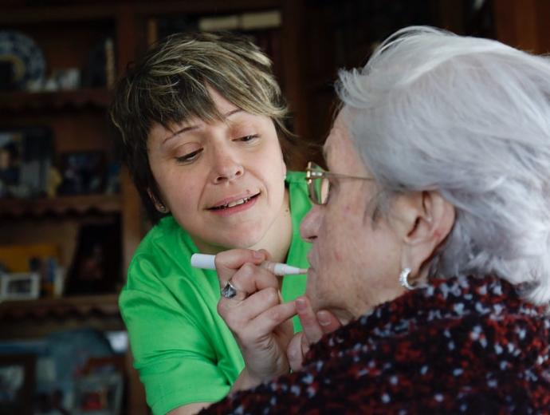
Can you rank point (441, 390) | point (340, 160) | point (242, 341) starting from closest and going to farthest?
point (441, 390) < point (340, 160) < point (242, 341)

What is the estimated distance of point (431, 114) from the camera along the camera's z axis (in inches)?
39.0

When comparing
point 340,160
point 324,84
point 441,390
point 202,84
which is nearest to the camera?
point 441,390

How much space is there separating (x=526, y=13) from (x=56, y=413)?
2613 mm

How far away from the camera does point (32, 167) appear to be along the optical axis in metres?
3.99

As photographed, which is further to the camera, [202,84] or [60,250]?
[60,250]

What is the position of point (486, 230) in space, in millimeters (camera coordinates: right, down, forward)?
(260, 28, 1004)

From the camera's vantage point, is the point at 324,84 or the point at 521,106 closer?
the point at 521,106

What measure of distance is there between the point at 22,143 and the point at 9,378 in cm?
114

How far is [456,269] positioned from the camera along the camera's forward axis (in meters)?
1.04

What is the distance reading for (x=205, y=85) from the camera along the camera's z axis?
5.47 feet

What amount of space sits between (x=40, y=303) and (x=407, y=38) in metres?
3.03

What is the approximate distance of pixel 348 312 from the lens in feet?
3.79

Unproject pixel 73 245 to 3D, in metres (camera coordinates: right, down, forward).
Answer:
(-1.01, 0.19, 4.09)

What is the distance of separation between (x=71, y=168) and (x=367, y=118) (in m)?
3.16

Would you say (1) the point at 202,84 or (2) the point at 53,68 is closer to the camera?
(1) the point at 202,84

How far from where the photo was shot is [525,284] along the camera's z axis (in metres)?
1.03

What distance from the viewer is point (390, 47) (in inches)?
46.7

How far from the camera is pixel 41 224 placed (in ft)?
13.5

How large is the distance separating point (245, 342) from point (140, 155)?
627 mm

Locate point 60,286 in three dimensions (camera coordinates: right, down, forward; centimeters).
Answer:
(-104, 38, 396)

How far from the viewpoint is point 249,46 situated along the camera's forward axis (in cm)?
182

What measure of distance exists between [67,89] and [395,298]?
10.4 ft
